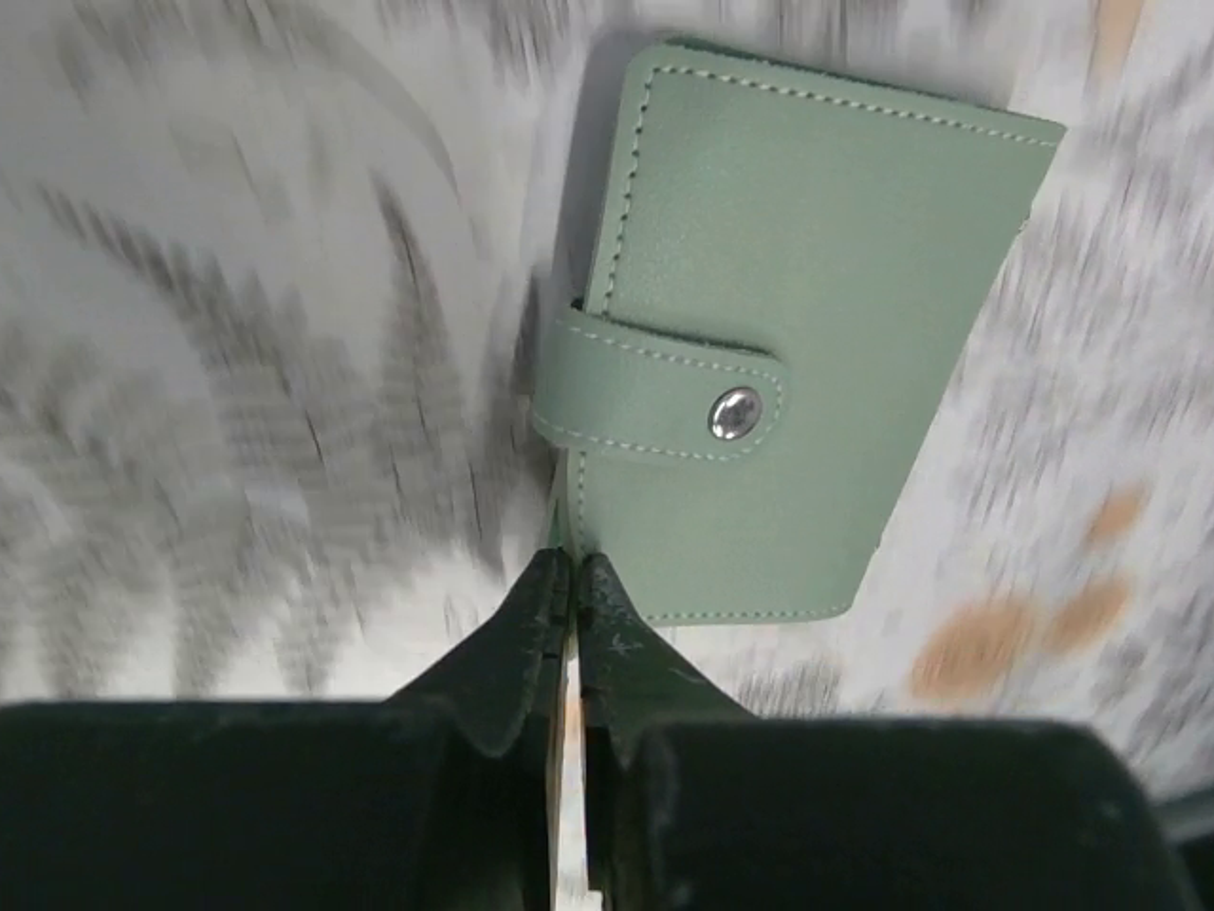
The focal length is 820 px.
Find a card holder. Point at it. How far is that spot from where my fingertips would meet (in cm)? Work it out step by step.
Where the fingertips would meet: at (570, 567), depth ≈ 14.9 cm
Card holder: at (809, 285), depth ≈ 13.6 cm
Ahead = object depth - fingertip depth = 13.6 - 14.9 = -1.3 cm
Right of the fingertips ≈ 4.0 cm
Down from the fingertips ≈ -4.9 cm
Straight-line distance = sqrt(ahead^2 + right^2 + down^2) = sqrt((-1.3)^2 + 4.0^2 + (-4.9)^2) = 6.5 cm
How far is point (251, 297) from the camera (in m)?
0.121
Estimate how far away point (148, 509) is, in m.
0.132
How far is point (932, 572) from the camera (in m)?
0.207
